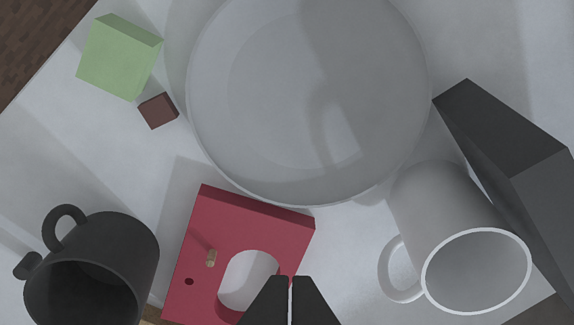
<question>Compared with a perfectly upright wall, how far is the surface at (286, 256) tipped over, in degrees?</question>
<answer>90</answer>
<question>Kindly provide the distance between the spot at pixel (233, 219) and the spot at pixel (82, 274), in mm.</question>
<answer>173</answer>
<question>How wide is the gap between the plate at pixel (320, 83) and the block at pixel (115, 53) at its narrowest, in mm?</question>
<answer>26</answer>
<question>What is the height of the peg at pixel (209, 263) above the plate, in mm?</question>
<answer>18</answer>
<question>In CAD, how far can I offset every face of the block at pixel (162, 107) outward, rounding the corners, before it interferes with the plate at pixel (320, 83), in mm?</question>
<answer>13</answer>
